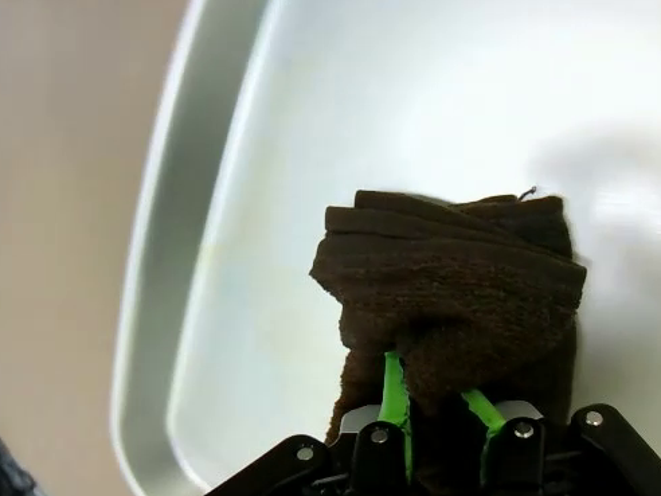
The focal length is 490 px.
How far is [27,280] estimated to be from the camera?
10.42 inches

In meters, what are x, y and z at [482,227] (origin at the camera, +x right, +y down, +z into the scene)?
(0.042, -0.005, 0.132)

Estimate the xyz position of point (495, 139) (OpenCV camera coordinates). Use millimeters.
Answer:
(50, -33, 141)

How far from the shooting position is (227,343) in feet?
0.640

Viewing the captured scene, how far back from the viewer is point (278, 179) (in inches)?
6.89

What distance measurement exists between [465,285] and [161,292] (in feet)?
0.409

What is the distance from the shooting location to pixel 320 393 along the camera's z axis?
179 millimetres

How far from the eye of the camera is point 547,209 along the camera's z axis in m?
0.133

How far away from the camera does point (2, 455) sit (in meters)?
0.617

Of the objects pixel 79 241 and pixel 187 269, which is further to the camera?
pixel 79 241

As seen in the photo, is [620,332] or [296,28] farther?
[296,28]

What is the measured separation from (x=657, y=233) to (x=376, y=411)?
0.096 m

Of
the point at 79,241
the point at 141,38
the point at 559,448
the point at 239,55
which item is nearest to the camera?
the point at 559,448

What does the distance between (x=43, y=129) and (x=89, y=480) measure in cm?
22.0

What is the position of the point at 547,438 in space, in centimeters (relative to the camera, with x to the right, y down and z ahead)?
(4.9, 4.3, 9.7)

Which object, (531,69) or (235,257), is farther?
(235,257)

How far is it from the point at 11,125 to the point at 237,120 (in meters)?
0.185

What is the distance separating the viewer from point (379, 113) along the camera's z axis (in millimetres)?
156

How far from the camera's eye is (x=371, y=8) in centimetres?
15.1

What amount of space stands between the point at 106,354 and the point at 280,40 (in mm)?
177

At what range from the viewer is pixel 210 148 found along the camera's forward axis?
180mm

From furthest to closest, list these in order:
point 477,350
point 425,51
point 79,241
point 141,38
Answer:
point 79,241 → point 141,38 → point 425,51 → point 477,350
